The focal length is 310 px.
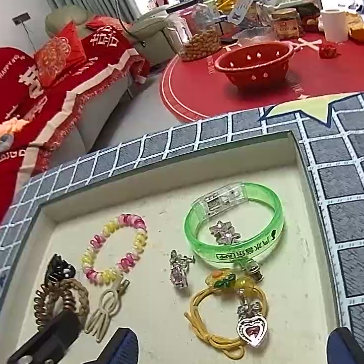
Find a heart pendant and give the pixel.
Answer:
[253, 330]

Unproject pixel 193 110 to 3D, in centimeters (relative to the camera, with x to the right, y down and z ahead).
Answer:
(2.2, -17.0, 70.3)

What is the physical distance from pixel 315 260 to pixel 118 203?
0.678 ft

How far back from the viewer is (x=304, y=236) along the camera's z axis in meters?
0.20

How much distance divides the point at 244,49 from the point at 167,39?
5.692ft

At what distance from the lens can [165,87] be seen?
2.958 feet

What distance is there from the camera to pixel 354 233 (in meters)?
0.19

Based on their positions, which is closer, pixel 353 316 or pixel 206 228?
pixel 353 316

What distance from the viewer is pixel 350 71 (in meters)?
0.60

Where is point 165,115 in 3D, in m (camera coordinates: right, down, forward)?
(-0.104, -0.392, 1.776)

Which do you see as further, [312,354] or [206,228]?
[206,228]

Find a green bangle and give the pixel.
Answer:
[235, 226]

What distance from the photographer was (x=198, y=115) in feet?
2.21

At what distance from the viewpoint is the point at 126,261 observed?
0.802ft

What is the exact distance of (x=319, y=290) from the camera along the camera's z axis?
167mm

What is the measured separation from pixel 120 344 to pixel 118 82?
201.5cm

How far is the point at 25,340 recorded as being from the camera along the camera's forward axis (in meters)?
0.24

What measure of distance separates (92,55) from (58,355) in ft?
6.75

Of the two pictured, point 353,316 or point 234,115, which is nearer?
point 353,316
